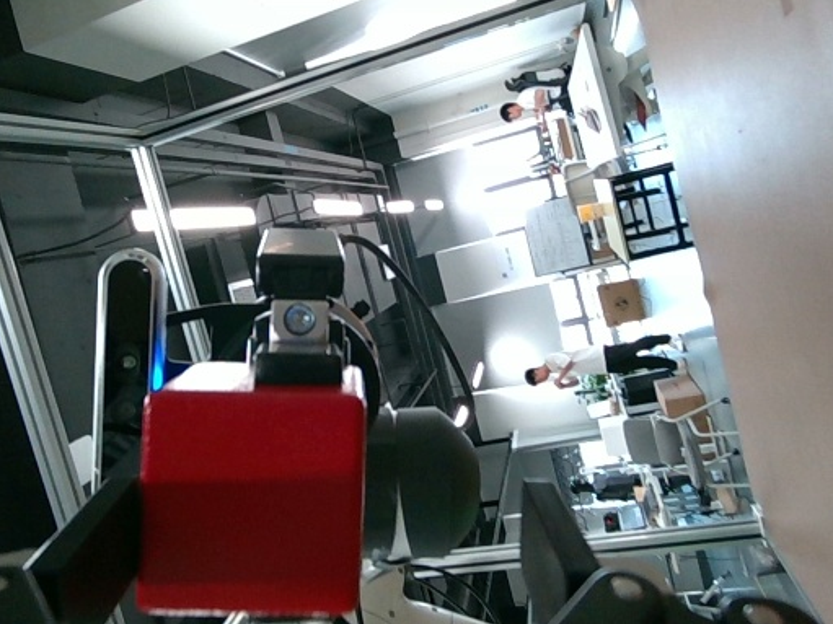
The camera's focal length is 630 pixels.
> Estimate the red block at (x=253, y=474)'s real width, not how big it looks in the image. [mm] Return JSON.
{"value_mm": 50}
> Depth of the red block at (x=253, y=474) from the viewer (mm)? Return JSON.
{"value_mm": 142}
